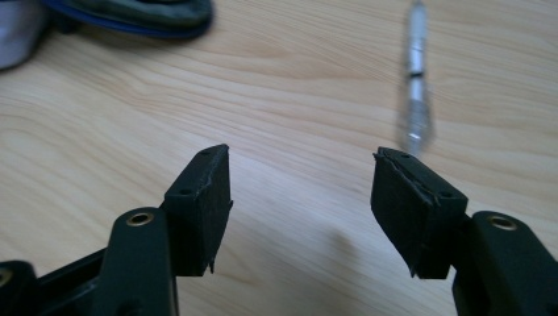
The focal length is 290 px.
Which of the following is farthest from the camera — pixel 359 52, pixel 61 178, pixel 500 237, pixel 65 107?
pixel 359 52

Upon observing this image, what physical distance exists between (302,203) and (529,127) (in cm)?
13.8

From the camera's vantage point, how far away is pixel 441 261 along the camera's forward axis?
0.071m

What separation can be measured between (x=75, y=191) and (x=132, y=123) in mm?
43

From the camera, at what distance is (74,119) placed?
0.496ft

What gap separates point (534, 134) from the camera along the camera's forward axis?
155 mm

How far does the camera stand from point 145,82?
0.550 feet

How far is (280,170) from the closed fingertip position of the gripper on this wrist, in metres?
0.027

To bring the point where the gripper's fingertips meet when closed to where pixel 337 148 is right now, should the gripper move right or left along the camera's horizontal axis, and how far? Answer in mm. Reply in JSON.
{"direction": "right", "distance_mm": 21}

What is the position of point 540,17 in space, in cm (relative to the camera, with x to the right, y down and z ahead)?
(20.1, -10.8, 22.0)

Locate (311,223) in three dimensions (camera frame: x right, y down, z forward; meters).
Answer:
(0.014, 0.028, 0.124)

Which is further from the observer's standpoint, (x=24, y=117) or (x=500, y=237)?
(x=24, y=117)

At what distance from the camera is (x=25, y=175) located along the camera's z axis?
0.132 metres

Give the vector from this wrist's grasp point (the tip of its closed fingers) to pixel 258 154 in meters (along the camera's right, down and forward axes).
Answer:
(-0.019, -0.008, 0.030)

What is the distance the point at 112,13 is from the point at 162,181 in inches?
4.20

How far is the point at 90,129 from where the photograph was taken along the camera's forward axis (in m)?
0.148

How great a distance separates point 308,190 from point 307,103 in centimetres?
5.5

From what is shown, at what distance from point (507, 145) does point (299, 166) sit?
113 millimetres

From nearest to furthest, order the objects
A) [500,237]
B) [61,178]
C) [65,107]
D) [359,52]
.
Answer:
[500,237]
[61,178]
[65,107]
[359,52]

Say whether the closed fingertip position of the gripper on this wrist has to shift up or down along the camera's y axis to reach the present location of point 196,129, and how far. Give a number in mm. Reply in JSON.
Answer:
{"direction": "up", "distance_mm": 21}

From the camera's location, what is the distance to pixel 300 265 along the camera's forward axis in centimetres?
11.4

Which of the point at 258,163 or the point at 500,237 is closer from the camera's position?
the point at 500,237

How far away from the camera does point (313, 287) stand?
11.0cm

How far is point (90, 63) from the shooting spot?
175mm

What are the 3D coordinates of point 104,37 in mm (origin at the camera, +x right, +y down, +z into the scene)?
(-116, -80, 190)

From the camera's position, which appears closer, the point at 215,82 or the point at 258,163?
the point at 258,163

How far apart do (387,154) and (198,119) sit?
0.337 feet
